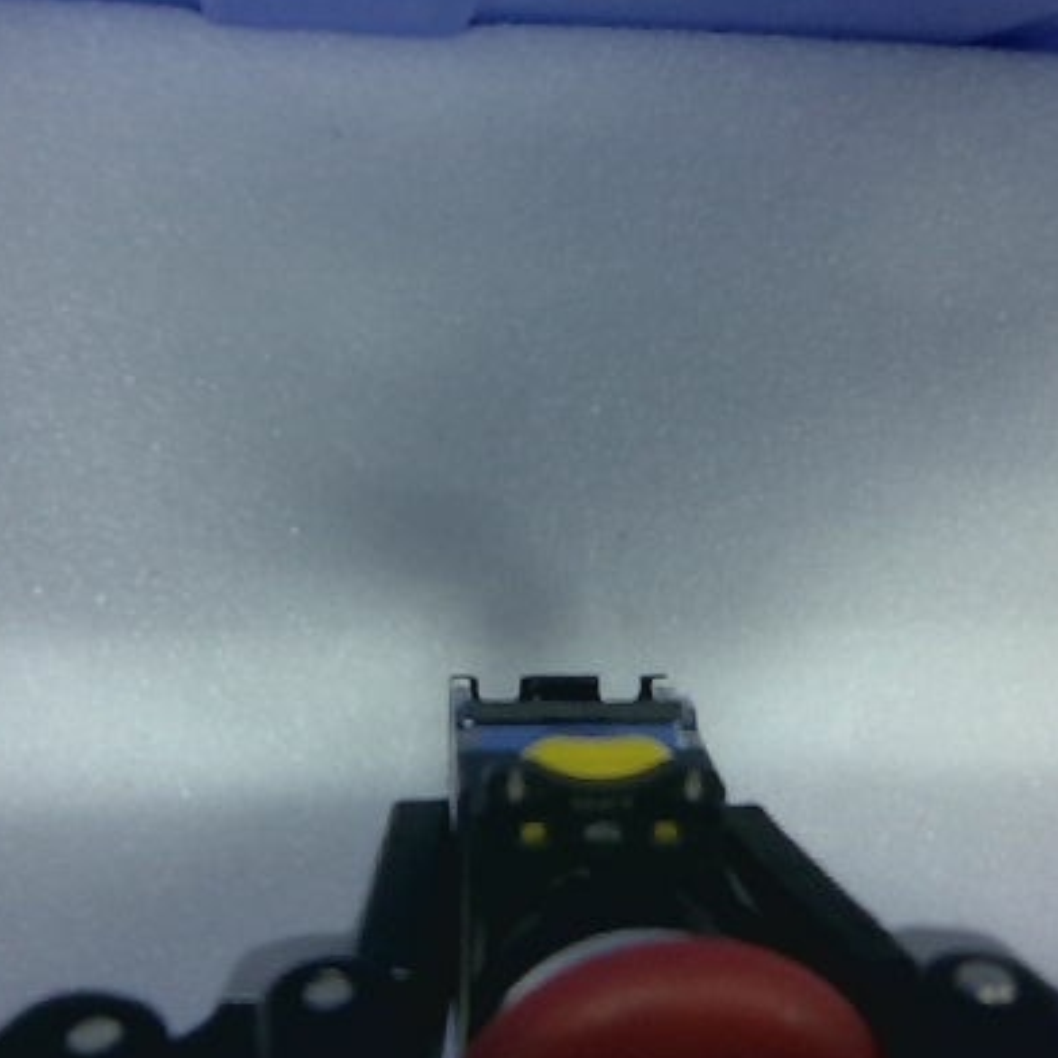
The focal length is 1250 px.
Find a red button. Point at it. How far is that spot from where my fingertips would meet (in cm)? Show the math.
Where the fingertips would meet: pixel (582, 881), depth ≈ 16.0 cm
Red button: pixel (661, 1002), depth ≈ 10.1 cm
Forward = object depth - fingertip depth = 10.1 - 16.0 = -5.9 cm
Right of the fingertips ≈ 0.2 cm
Down from the fingertips ≈ -1.2 cm
Straight-line distance = √(forward² + right² + down²) = √((-5.9)² + 0.2² + (-1.2)²) = 6.0 cm
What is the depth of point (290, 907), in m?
0.180
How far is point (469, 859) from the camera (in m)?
0.137
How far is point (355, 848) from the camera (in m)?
0.181
